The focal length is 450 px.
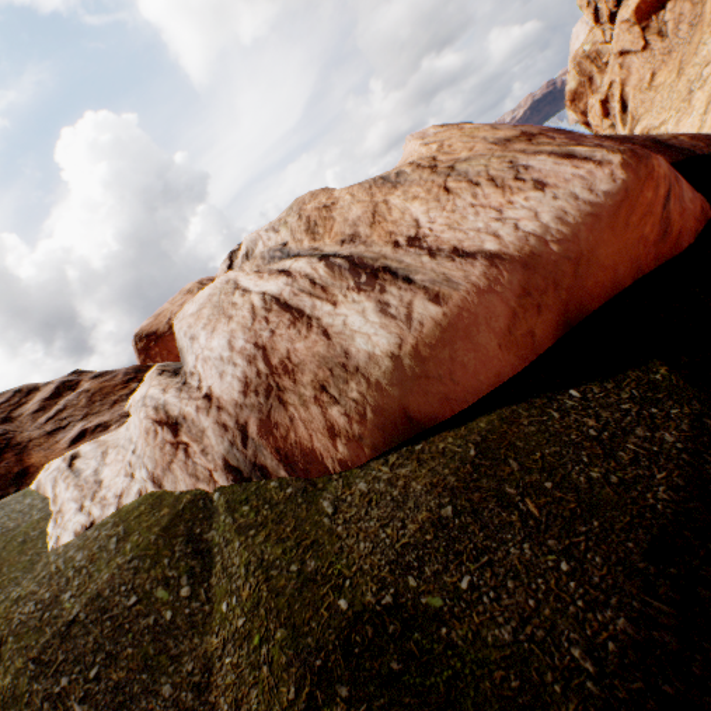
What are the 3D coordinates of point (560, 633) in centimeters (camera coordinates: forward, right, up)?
(235, 111, -150)

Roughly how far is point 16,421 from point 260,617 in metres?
6.55

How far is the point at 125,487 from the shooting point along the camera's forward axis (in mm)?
4188

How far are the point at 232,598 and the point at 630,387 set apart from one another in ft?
10.8

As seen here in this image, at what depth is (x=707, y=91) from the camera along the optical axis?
27730mm

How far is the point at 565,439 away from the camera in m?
3.22

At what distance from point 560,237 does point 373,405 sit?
2.29m

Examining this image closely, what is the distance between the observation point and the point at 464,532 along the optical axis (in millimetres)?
2846

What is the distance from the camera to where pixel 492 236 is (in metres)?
4.37

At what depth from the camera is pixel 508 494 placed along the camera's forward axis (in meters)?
2.99

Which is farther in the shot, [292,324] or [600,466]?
[292,324]

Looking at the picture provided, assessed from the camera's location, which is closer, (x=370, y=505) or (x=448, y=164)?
(x=370, y=505)

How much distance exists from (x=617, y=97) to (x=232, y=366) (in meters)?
39.8

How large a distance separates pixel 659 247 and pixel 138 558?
5.42m

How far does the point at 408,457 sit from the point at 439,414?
18.3 inches

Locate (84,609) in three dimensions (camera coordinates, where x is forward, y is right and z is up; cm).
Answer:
(316, -200, -188)

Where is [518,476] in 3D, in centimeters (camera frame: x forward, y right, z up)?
(308, 113, -84)

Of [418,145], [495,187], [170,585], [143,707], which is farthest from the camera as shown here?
[418,145]

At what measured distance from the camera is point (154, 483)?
13.1 ft

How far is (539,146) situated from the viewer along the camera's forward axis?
17.1 ft

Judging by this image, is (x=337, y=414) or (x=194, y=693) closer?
(x=194, y=693)

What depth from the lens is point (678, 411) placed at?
3204mm

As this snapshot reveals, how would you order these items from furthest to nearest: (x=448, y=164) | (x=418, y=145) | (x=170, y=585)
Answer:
(x=418, y=145) > (x=448, y=164) > (x=170, y=585)
